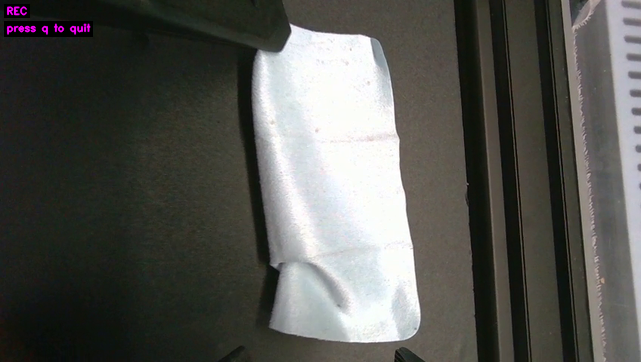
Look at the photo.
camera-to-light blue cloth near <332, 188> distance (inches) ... 5.5
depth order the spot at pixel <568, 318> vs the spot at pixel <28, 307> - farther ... spot at pixel <568, 318>
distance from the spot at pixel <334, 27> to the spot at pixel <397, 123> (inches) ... 2.1
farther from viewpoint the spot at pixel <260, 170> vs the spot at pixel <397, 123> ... spot at pixel <397, 123>
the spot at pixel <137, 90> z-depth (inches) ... 5.2
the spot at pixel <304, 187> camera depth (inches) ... 5.3
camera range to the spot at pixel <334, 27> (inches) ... 6.0
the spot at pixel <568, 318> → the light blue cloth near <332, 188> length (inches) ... 5.7
